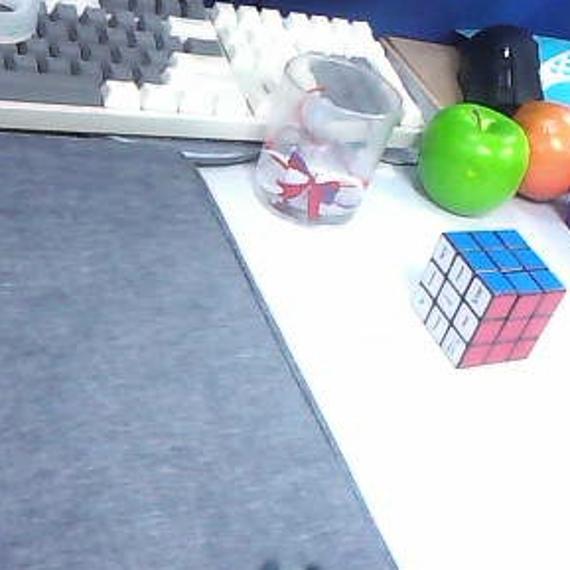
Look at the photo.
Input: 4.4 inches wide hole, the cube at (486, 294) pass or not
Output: Yes.
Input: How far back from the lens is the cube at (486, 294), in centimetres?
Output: Somewhere near 48.8 centimetres.
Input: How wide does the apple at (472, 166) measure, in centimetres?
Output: That'd be about 7.5 centimetres.
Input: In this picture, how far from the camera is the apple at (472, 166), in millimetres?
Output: Looks like 626 millimetres.
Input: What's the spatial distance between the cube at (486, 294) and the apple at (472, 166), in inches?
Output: About 6.2 inches, straight-line.
